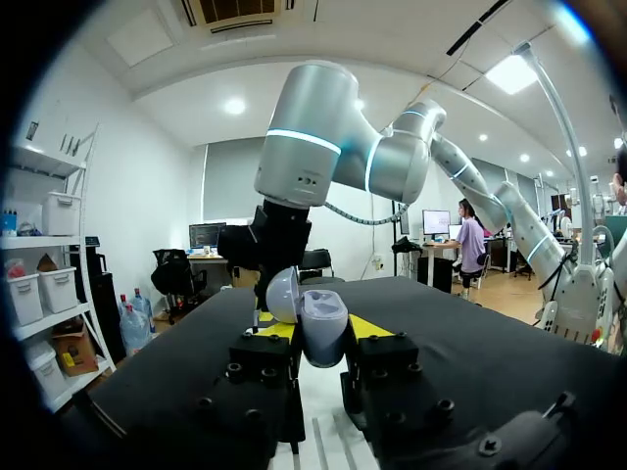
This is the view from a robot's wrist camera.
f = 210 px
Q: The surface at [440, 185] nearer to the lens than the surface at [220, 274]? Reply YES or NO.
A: NO
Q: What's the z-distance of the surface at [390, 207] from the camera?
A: 3.06 meters
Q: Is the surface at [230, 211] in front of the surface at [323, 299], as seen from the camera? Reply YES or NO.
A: NO
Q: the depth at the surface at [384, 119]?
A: 2.36 meters
